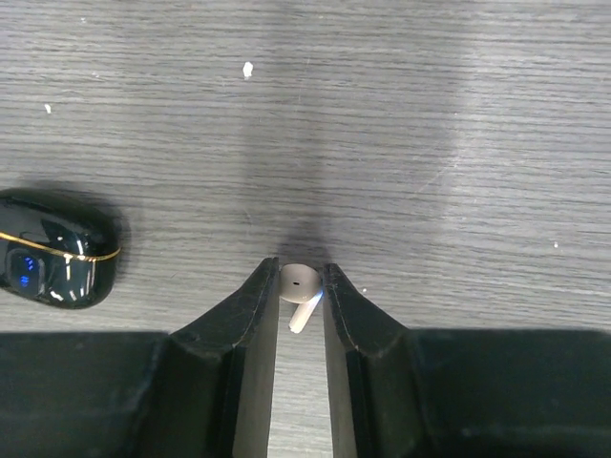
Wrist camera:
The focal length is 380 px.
**the depth at the surface at [130, 287]?**
The distance from the camera to the surface at [130, 287] comes out to 16.3 cm.

**the depth at the surface at [204, 219]?**
The distance from the camera to the surface at [204, 219] comes out to 15.1 cm.

**the depth at the surface at [331, 145]?**
The distance from the camera to the surface at [331, 145] comes out to 13.8 cm.

**the depth at the surface at [408, 141]?**
The distance from the camera to the surface at [408, 141] comes out to 13.6 cm.

